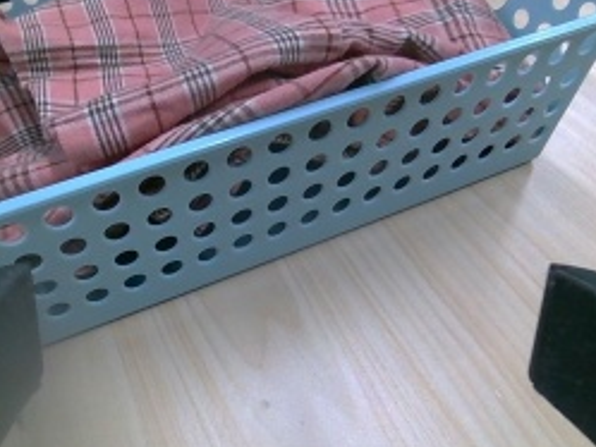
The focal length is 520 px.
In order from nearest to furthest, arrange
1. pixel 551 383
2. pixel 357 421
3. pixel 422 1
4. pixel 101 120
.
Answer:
pixel 551 383
pixel 101 120
pixel 357 421
pixel 422 1

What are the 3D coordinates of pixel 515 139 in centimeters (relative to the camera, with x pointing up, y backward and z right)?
(3.8, -25.5, 9.9)

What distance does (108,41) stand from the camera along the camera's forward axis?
0.238m

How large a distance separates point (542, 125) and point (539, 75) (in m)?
0.040

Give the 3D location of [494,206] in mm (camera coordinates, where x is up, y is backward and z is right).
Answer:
(7, -258, 91)

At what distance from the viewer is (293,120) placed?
0.537 ft

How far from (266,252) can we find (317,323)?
0.037 m

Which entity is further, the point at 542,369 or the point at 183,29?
the point at 183,29

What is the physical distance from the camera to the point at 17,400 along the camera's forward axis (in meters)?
0.079

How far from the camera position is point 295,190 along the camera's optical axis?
7.84 inches

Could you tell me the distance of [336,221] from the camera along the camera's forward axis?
0.751 feet

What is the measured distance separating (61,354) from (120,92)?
0.352 ft

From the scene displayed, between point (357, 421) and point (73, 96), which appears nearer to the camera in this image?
point (357, 421)

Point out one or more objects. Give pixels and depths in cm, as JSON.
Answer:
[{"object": "basket", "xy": [233, 218], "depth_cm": 19.9}]

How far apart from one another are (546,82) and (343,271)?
114 millimetres

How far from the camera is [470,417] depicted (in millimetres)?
189

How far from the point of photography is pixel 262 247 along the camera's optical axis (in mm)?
217

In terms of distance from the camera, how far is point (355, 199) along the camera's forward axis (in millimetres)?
224
